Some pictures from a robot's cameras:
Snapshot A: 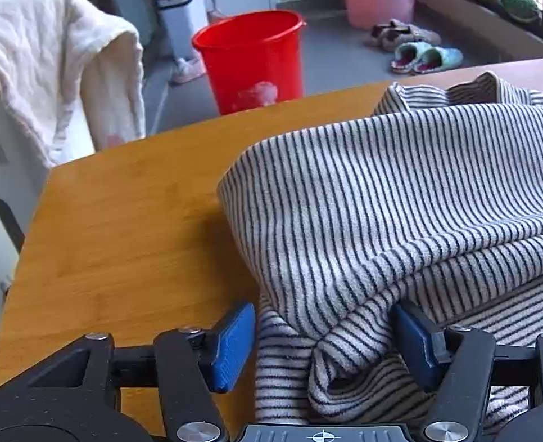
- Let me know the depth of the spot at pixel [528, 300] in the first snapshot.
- 15 centimetres
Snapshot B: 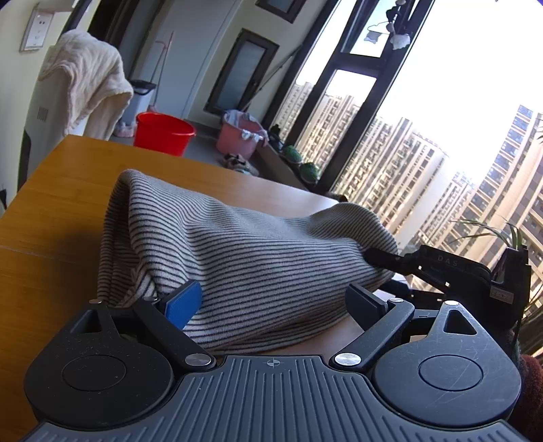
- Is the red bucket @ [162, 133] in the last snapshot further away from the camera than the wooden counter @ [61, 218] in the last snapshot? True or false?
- True
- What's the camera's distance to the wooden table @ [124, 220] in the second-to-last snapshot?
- 26 centimetres
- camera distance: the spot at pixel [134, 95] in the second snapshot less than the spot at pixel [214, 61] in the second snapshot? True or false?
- True
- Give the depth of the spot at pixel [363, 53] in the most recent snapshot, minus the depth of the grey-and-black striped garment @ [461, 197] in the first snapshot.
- 128 centimetres
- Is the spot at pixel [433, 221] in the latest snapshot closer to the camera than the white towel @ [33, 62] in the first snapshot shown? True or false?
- False
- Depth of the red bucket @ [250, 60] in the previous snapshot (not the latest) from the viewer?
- 109 centimetres
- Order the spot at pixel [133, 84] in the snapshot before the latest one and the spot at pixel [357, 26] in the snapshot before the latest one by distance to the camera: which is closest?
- The spot at pixel [133, 84] in the snapshot before the latest one
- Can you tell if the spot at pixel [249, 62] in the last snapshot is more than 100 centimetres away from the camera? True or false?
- True
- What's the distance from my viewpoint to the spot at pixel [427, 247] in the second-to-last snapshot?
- 15 centimetres
